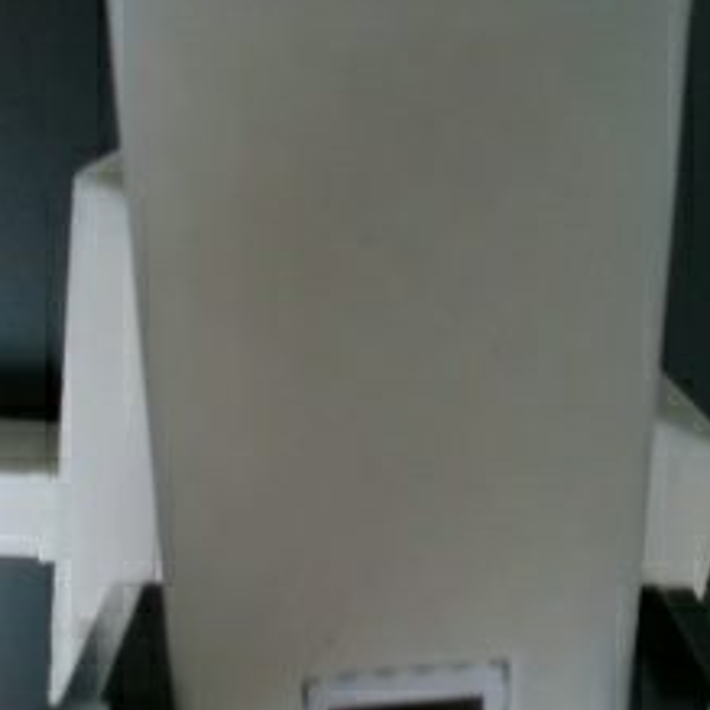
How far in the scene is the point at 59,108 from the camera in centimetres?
20.6

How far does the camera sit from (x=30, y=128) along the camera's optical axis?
0.207 meters

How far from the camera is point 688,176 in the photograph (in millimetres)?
218

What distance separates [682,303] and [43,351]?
0.282m

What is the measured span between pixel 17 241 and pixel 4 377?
0.036 meters

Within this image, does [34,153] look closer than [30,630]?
Yes

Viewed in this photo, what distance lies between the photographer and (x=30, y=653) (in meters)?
0.249

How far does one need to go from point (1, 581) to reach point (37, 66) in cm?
13.5

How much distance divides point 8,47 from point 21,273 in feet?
0.169

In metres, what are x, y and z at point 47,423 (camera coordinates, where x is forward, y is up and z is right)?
(0.228, -0.017, -0.136)

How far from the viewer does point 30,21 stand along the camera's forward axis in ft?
0.656

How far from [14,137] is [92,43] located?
4.0 centimetres

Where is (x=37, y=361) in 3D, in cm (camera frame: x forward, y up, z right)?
(22.5, -0.2, -13.8)

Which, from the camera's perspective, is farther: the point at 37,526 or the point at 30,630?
the point at 30,630

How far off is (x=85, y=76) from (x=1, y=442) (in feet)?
0.317

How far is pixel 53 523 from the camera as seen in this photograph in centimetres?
21.0

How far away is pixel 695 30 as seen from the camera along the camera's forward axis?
0.207 meters

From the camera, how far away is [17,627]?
246 millimetres

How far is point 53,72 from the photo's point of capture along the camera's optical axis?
20.4 cm

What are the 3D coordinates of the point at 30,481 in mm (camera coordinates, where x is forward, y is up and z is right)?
(211, -29, -132)
